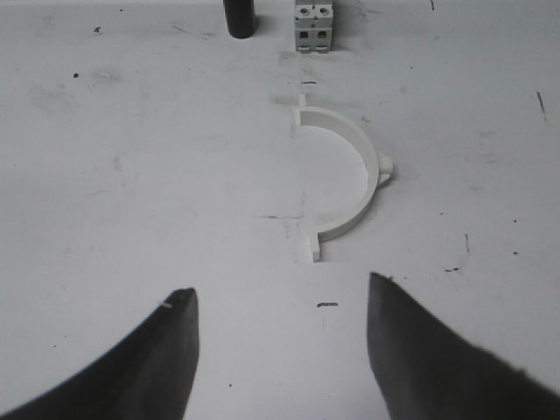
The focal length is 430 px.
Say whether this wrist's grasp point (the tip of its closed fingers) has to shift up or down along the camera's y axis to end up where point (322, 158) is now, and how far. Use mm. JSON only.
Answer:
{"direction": "up", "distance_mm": 68}

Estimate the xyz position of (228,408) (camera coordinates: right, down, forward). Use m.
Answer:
(-0.033, 0.140, 0.292)

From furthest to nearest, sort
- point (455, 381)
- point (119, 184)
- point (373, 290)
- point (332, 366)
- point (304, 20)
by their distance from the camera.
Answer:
1. point (304, 20)
2. point (119, 184)
3. point (332, 366)
4. point (373, 290)
5. point (455, 381)

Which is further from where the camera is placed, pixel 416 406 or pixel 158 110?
pixel 158 110

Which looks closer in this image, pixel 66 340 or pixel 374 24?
pixel 66 340

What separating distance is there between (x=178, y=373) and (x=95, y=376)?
0.024 metres

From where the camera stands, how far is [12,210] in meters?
0.369

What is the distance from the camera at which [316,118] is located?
0.385 m

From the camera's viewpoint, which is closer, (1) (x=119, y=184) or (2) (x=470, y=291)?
(2) (x=470, y=291)

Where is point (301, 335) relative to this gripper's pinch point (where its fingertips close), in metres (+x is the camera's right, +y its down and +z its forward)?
(0.014, 0.066, 0.194)

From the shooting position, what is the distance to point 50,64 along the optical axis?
447 millimetres

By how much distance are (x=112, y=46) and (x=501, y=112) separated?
0.388 metres

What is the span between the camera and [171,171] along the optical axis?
1.247 feet

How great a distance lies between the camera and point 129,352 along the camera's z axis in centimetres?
8.2

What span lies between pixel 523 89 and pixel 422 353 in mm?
400

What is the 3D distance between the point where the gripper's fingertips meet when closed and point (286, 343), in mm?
205

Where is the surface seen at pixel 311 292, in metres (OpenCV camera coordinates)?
(0.026, 0.070, 0.325)

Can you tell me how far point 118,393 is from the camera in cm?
6.9

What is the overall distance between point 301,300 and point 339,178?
0.110 meters

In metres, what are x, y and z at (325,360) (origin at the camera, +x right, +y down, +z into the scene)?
(0.033, 0.112, 0.302)

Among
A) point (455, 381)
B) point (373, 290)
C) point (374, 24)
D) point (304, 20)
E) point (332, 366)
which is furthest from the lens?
point (374, 24)

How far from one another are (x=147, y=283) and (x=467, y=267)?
0.245 metres

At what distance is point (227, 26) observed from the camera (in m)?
0.459

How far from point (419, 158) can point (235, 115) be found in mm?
171

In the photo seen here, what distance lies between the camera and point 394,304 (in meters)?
0.098

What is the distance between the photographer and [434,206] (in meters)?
0.352

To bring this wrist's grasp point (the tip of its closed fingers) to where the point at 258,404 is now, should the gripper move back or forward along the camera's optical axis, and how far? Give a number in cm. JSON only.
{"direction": "forward", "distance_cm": 17.5}
